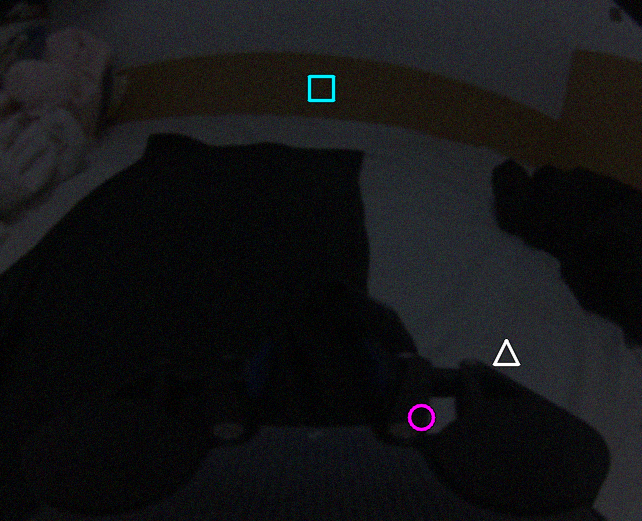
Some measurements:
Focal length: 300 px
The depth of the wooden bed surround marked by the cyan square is 33 in.
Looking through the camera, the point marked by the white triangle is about 11 in away.
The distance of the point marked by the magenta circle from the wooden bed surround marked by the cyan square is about 39 in.
